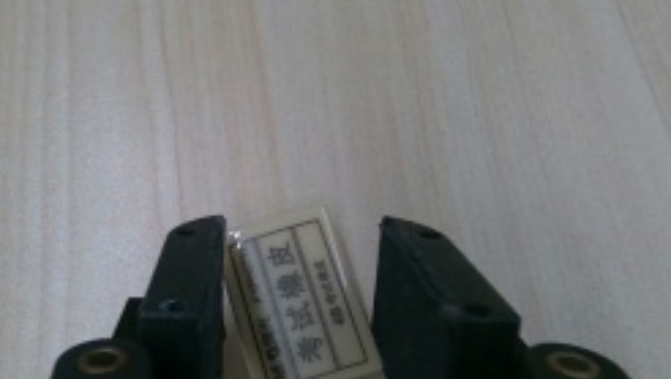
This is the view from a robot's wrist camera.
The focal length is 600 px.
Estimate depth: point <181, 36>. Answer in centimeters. 14.0 centimeters
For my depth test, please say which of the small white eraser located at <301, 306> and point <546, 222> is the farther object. point <546, 222>
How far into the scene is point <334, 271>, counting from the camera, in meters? 0.107 meters
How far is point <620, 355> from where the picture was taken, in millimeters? 118 millimeters
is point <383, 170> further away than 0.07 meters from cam yes
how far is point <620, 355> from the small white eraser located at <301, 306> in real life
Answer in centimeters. 6.1 centimeters
